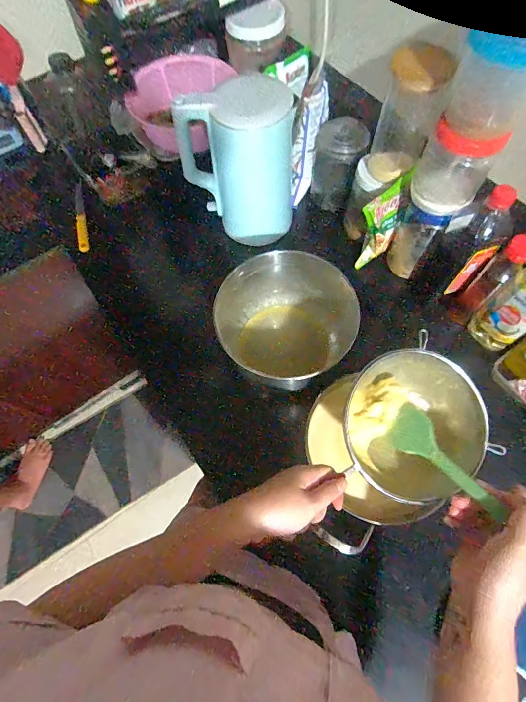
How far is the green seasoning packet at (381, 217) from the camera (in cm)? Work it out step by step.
Edges: (415, 165), (356, 269)
Physical size ~ 22.1 cm
Size in the image = sqrt((415 - 356)**2 + (269 - 165)**2) = 120 px
Focal length ~ 350 px
Depth = focal length * physical size / size in the image = 350 * 22.1 / 120 = 64.5 cm
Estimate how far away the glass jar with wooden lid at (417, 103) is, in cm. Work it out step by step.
Edges: (433, 43), (380, 183)
Physical size ~ 22.7 cm
Size in the image = sqrt((433 - 380)**2 + (183 - 43)**2) = 150 px
Depth = focal length * physical size / size in the image = 350 * 22.7 / 150 = 53.0 cm
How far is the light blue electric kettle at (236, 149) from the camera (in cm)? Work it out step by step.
Edges: (251, 73), (251, 246)
Physical size ~ 32.6 cm
Size in the image = 246 - 73 = 173 px
Depth = focal length * physical size / size in the image = 350 * 32.6 / 173 = 66.0 cm
